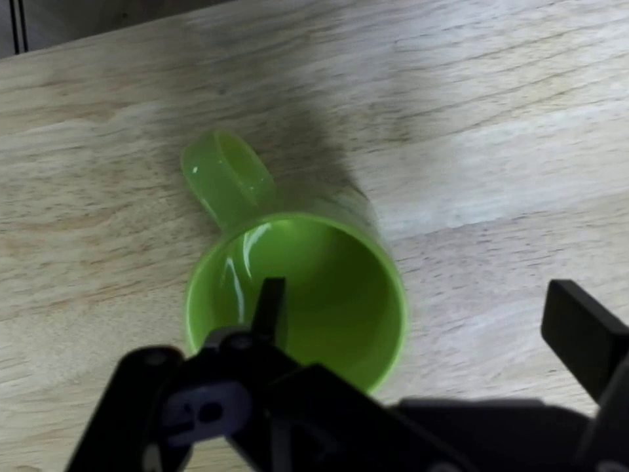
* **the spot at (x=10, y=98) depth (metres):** 0.257
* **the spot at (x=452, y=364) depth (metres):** 0.289
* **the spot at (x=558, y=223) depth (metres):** 0.261
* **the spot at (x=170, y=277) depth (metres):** 0.282
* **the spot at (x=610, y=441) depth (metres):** 0.074
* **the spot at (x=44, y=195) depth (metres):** 0.271
